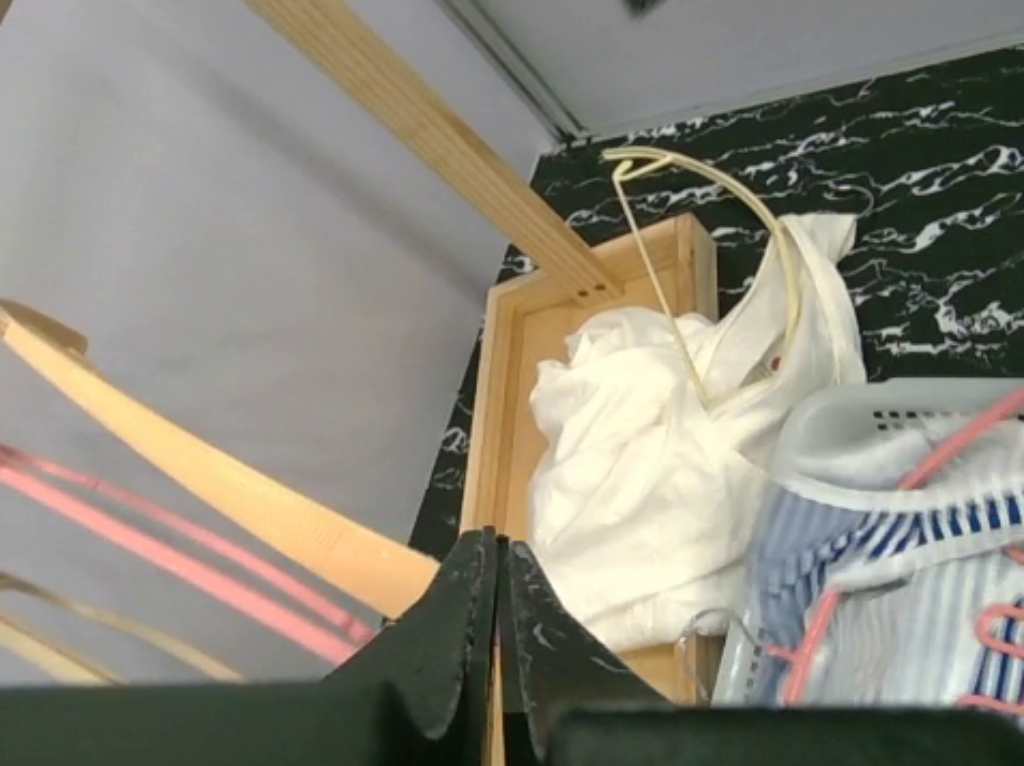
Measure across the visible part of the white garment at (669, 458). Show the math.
Physical span ≈ 28.6 cm
Endpoints: (531, 532), (859, 359)
Apparent span = √((859 − 531)² + (532 − 359)²) = 371 px
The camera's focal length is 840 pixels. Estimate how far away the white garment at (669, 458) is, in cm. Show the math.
Distance from the camera = focal length × physical span ÷ apparent span = 840 × 28.6 ÷ 371 = 64.8 cm
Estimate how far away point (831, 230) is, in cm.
69.7
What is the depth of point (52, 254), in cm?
61.6
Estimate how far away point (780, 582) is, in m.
0.535
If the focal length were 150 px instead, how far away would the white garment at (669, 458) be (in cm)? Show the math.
Distance from the camera = focal length × physical span ÷ apparent span = 150 × 28.6 ÷ 371 = 11.6 cm
